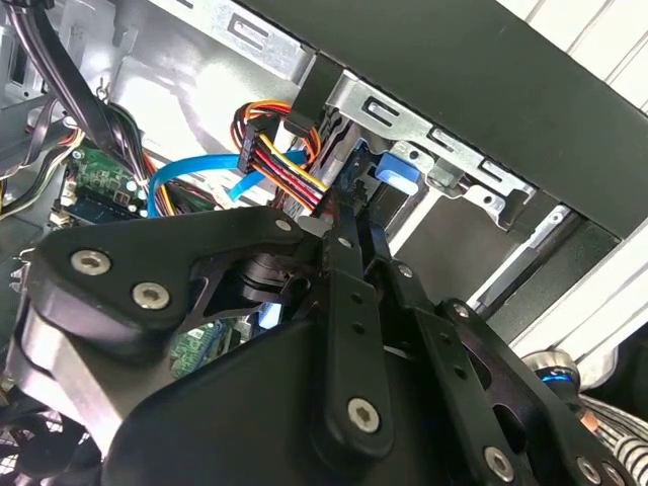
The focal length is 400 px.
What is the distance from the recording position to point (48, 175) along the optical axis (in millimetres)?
297

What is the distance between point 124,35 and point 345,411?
9.23 inches

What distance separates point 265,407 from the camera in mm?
65

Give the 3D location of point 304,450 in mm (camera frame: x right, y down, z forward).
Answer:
(-3, 32, 61)

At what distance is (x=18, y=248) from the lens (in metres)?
0.309

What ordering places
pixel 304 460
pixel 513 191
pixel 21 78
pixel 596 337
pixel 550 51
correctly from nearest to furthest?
1. pixel 304 460
2. pixel 550 51
3. pixel 513 191
4. pixel 21 78
5. pixel 596 337

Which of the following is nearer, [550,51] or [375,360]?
[375,360]

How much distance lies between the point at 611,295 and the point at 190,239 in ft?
1.411

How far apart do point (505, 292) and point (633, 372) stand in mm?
721

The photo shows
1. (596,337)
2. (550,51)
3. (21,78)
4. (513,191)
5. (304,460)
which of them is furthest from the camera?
(596,337)

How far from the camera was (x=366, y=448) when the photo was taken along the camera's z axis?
0.058 m

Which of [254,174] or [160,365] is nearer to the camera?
[160,365]

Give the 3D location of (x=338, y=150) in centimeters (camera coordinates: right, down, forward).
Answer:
(0.7, -3.7, 16.4)

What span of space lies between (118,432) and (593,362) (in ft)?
1.666

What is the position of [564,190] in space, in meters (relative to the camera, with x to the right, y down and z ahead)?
(0.084, -0.018, 0.139)

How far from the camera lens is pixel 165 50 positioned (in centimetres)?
27.2

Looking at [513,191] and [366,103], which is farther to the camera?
[513,191]

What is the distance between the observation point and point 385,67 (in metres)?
0.119

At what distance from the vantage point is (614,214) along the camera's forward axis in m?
0.143

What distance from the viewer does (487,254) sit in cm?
17.9

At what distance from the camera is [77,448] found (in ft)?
1.087

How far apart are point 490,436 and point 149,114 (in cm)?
30.3
